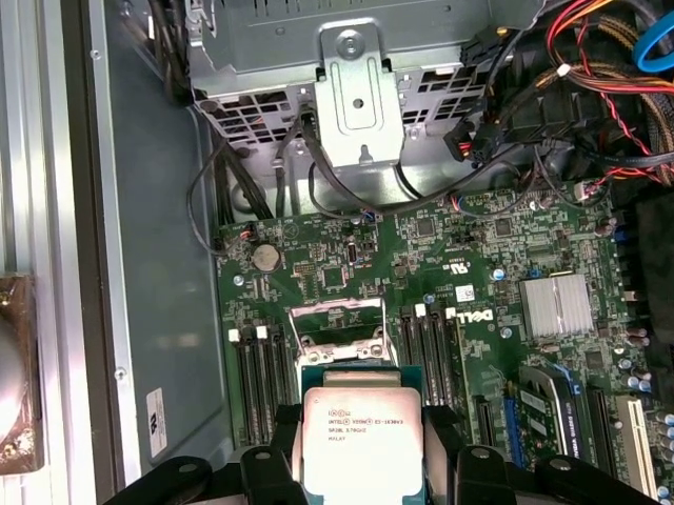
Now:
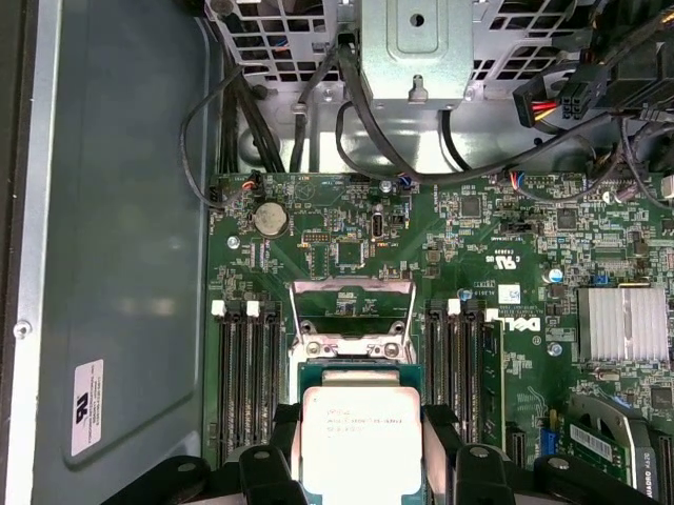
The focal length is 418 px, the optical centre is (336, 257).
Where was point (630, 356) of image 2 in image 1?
[564, 330]
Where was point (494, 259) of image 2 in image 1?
[449, 267]
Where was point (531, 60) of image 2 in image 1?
[457, 105]
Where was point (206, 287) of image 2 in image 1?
[221, 319]
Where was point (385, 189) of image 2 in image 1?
[356, 222]
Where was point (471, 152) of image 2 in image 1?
[421, 181]
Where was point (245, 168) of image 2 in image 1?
[239, 217]
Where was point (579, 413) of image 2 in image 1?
[526, 381]
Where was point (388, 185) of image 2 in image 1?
[356, 219]
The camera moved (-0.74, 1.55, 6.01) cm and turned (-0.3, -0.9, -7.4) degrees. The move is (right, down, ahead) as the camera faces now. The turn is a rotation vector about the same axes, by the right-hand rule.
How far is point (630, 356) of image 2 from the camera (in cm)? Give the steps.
Match in image 1: (564, 330)
Lens distortion: small
Corrected for the turn = (564, 330) rotated by (0.3, 0.9, 7.4) degrees = (561, 358)
Shift in x = 561 - 630 = -69 px
Pixels from centre = 561 - 336 = 225 px
Depth = (focal length * move right - pixels from centre * move ahead) / shift = (418 * (-0.74) - 225 * 6.01) / (-69) = (-309.32 - 1352.25) / (-69) = -1661.57 / (-69) = 24.1 cm
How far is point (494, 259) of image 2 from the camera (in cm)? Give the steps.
Match in image 1: (449, 267)
Lens distortion: small
Corrected for the turn = (449, 267) rotated by (0.3, 0.9, 7.4) degrees = (454, 280)
Shift in x = 454 - 494 = -40 px
Pixels from centre = 454 - 336 = 118 px
Depth = (focal length * move right - pixels from centre * move ahead) / shift = (418 * (-0.74) - 118 * 6.01) / (-40) = (-309.32 - 709.18) / (-40) = -1018.5 / (-40) = 25.5 cm
